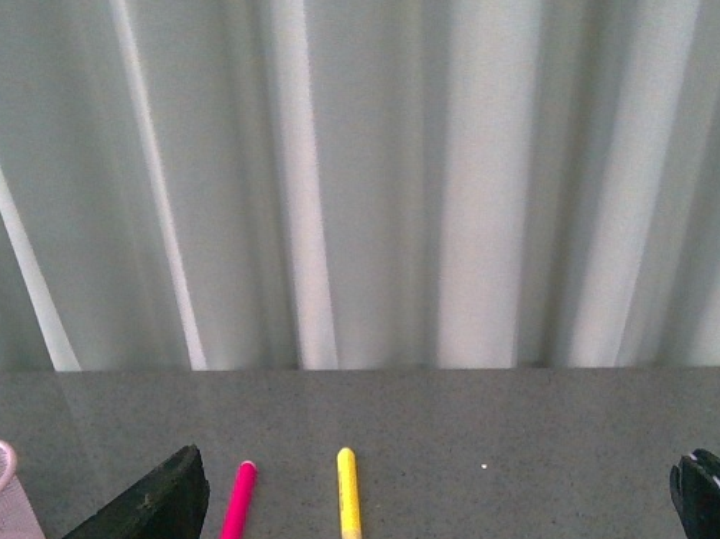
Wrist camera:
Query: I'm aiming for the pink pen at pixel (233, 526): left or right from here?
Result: Left, I think.
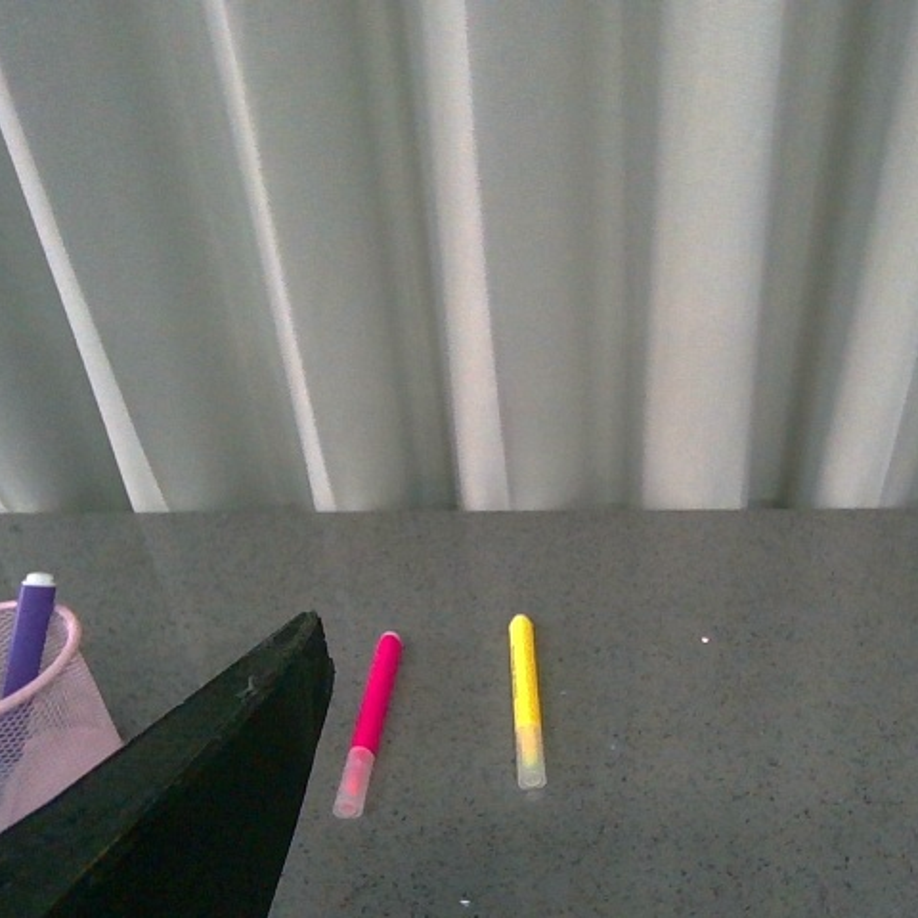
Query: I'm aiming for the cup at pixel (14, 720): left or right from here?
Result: Left, I think.
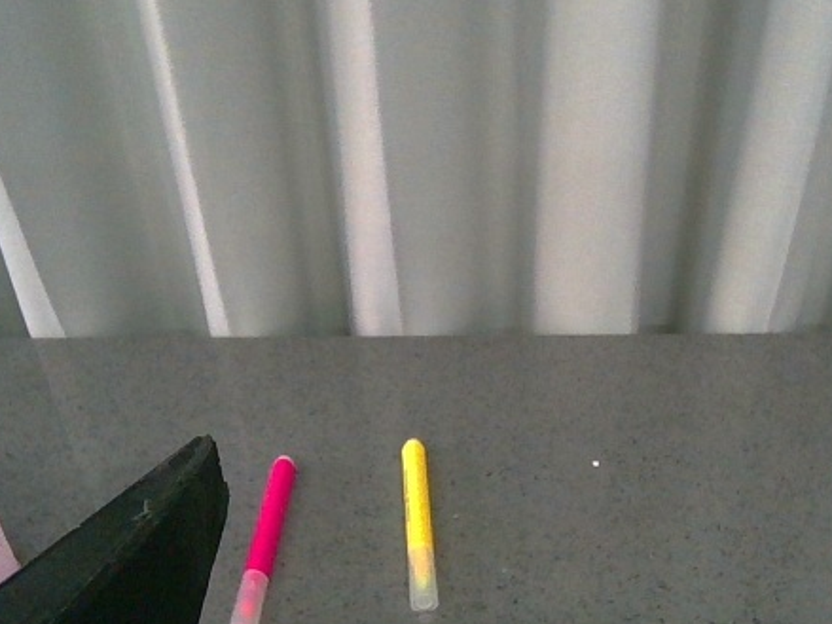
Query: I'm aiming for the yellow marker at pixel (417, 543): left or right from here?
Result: Left, I think.
